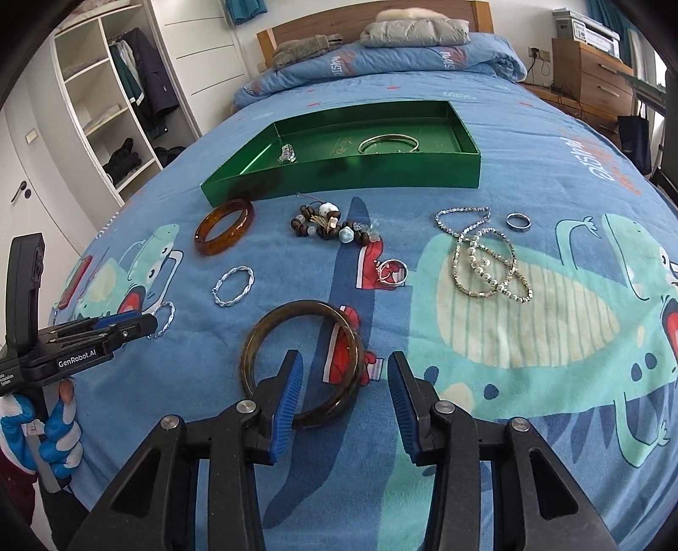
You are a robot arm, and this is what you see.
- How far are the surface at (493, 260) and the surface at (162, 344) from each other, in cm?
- A string stretched from the surface at (493, 260) to the surface at (162, 344) would measure 26.5 cm.
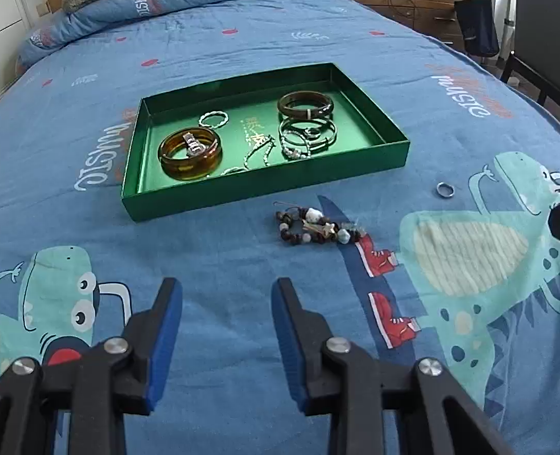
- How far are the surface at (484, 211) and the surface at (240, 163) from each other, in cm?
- A string stretched from the surface at (484, 211) to the surface at (240, 163) would measure 27.4 cm.
